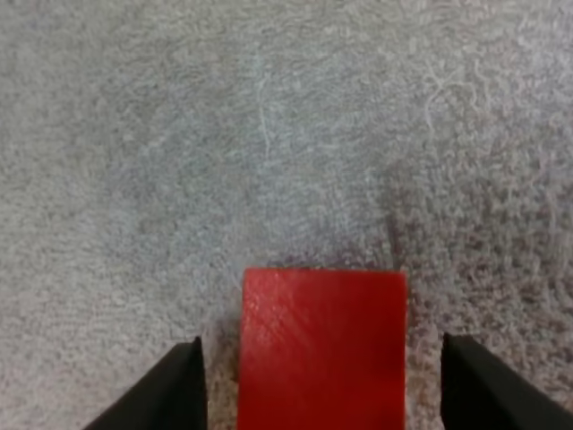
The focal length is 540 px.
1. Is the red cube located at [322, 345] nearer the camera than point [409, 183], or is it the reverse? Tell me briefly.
Closer: the red cube located at [322, 345]
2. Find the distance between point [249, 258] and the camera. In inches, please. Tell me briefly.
About 6.8 inches from the camera.
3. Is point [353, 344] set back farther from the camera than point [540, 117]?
No.
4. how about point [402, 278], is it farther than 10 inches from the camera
No.
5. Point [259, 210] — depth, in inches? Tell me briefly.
Roughly 6.9 inches from the viewpoint.
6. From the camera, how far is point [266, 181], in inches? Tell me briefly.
Roughly 6.9 inches.
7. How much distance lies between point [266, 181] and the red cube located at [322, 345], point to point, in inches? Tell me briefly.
I'd say 2.5 inches.
